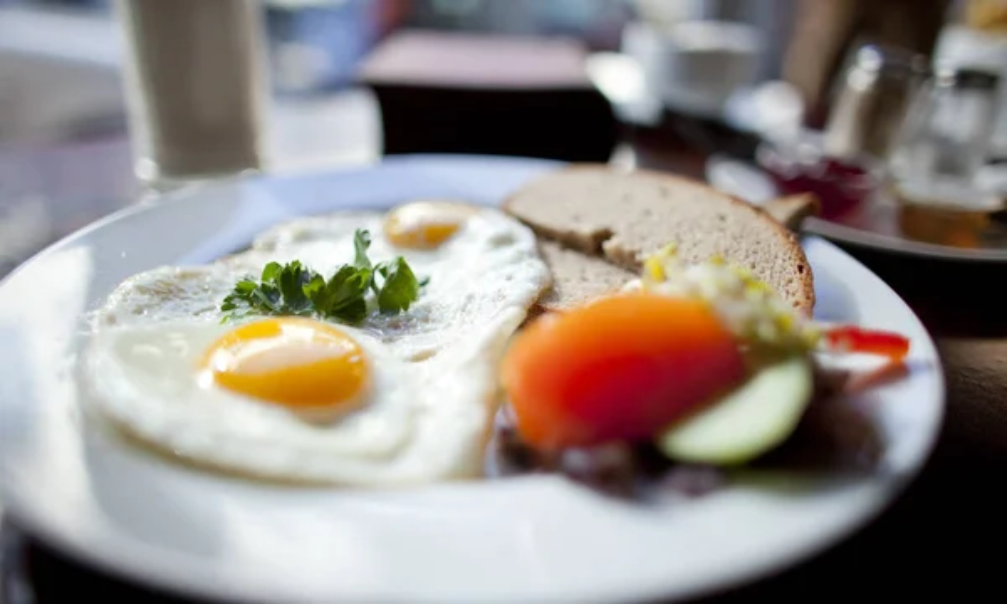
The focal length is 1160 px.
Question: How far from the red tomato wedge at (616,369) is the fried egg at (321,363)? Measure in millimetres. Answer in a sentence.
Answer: The distance from the fried egg at (321,363) to the red tomato wedge at (616,369) is 80 millimeters.

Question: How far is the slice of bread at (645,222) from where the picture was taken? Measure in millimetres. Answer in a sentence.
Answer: The range from the camera to the slice of bread at (645,222) is 421 millimeters.

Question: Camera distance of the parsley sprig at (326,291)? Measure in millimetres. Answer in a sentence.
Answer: From where the picture was taken, the parsley sprig at (326,291) is about 345 millimeters away.

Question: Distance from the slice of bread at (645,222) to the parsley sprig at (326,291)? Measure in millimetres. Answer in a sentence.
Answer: The distance from the parsley sprig at (326,291) to the slice of bread at (645,222) is 131 millimeters.

